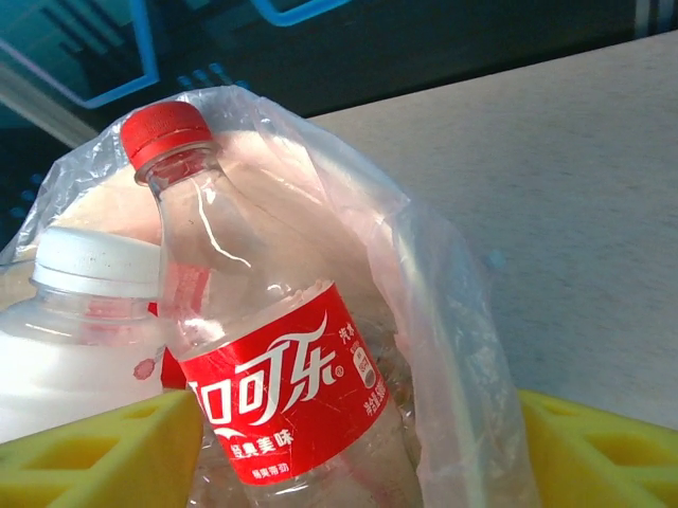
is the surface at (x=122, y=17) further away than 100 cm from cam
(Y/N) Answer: N
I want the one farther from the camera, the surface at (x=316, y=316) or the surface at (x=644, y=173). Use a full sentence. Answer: Of the two, the surface at (x=316, y=316) and the surface at (x=644, y=173), the farther is the surface at (x=644, y=173).
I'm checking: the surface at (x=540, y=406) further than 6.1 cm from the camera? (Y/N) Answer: Y
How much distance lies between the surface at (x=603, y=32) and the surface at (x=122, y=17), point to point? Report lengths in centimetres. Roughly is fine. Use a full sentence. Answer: From the surface at (x=603, y=32) to the surface at (x=122, y=17) it is 60 cm.
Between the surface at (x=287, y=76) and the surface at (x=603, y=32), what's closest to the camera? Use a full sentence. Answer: Measured from the camera, the closer of the surface at (x=287, y=76) and the surface at (x=603, y=32) is the surface at (x=603, y=32).
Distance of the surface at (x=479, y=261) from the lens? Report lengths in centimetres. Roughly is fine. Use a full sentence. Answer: The surface at (x=479, y=261) appears at a camera distance of 40 cm.
